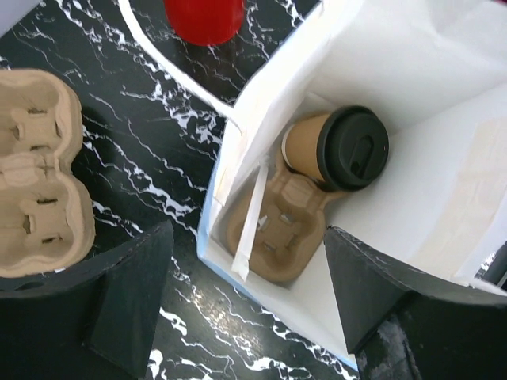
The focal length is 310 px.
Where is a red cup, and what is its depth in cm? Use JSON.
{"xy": [204, 23], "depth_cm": 36.9}
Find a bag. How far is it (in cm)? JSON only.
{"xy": [423, 62], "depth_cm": 22.5}
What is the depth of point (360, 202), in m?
0.329
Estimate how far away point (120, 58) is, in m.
0.405
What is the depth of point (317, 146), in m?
0.301
